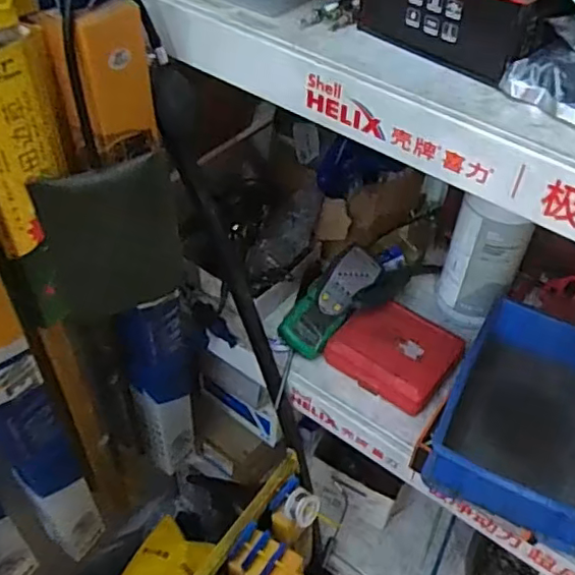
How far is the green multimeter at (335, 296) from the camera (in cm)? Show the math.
Endpoints: (365, 250), (290, 349)
Physical size ~ 16.5 cm
Size in pixels = sqrt((365 - 290)**2 + (349 - 250)**2) = 124 px
Focal length ~ 610 px
Depth = focal length * physical size / size in pixels = 610 * 16.5 / 124 = 81.2 cm
